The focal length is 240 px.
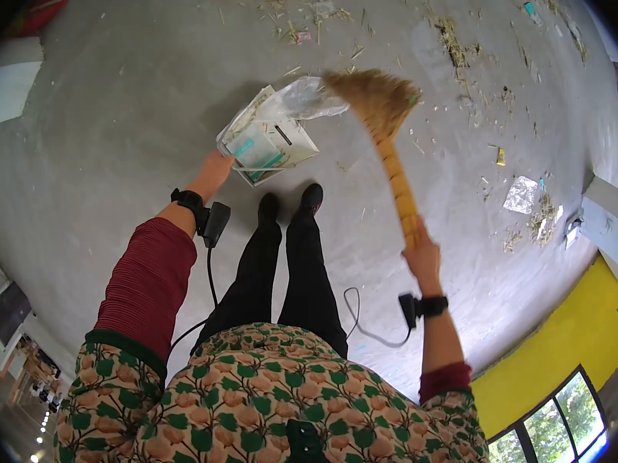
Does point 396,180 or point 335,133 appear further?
point 335,133

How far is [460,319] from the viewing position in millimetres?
1452

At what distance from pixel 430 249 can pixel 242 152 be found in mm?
814

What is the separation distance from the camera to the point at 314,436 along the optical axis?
0.134 m

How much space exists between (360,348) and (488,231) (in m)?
1.214

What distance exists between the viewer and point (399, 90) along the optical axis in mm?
604

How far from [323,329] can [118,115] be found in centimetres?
130.1

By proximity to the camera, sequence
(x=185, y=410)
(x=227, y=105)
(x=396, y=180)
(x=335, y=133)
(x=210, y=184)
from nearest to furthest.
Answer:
(x=185, y=410) → (x=210, y=184) → (x=396, y=180) → (x=227, y=105) → (x=335, y=133)

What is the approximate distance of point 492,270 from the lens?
1.327 m

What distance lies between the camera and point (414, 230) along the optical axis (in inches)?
17.74

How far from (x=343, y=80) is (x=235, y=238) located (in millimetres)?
822

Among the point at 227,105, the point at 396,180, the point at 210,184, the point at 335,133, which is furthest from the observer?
the point at 335,133

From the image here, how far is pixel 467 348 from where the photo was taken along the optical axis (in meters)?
1.664

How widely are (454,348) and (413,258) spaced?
186mm

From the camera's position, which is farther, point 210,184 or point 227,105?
point 227,105

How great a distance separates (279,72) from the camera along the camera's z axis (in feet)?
2.639

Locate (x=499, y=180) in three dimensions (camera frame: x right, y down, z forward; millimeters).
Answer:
(1130, -310, 1052)

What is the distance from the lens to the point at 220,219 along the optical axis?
1.166ft

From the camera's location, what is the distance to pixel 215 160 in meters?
0.404

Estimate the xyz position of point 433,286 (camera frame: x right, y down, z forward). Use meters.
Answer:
(0.220, 0.096, 0.369)

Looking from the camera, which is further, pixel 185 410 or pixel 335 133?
pixel 335 133

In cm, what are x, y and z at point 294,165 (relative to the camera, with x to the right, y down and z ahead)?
(-5.9, -27.7, 96.4)

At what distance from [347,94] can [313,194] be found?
476 millimetres
